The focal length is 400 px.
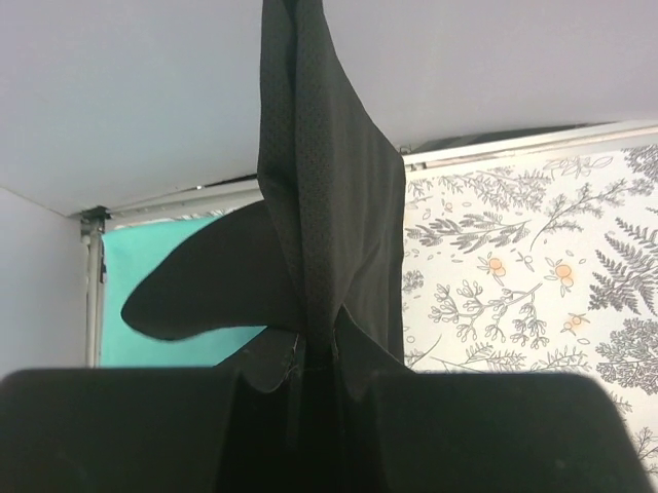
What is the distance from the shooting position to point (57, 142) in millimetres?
306

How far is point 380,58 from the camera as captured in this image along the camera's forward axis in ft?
0.902

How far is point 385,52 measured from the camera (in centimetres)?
26.9

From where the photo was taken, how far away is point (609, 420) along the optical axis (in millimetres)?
31

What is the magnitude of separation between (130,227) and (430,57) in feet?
0.987

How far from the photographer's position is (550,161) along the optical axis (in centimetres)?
38.0

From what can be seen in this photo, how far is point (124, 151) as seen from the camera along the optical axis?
0.335m

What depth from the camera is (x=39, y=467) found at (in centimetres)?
2.9

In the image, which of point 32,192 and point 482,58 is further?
point 32,192

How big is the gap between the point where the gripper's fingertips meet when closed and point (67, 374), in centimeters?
11.8

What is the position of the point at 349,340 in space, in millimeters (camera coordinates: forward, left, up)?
(95, -7, -21)

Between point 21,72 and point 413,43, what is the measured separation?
0.242 meters

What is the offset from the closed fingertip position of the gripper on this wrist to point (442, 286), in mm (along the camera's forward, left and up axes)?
(209, -109, -14)

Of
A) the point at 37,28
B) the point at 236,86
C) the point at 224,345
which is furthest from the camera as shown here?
the point at 224,345

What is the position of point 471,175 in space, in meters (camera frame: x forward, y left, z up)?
(0.385, -0.144, 0.072)

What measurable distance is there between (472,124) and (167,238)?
31.2 centimetres

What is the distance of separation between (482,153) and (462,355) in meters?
0.196

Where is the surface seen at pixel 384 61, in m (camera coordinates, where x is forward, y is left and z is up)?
(0.278, -0.044, 0.131)

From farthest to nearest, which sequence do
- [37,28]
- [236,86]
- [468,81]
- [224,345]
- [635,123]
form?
1. [635,123]
2. [224,345]
3. [468,81]
4. [236,86]
5. [37,28]

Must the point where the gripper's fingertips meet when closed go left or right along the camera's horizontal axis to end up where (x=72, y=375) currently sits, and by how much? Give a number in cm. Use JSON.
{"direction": "left", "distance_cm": 2.0}

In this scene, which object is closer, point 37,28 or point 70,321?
point 37,28

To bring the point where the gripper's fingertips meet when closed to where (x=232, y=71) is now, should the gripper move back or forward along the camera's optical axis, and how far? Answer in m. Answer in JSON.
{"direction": "forward", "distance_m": 0.114}

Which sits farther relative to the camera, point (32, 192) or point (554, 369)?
point (32, 192)

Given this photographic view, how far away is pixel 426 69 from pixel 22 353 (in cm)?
40.5

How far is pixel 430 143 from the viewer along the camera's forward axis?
0.408 m

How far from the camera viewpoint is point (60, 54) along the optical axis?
0.227 m

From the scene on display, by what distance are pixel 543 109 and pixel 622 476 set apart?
414mm
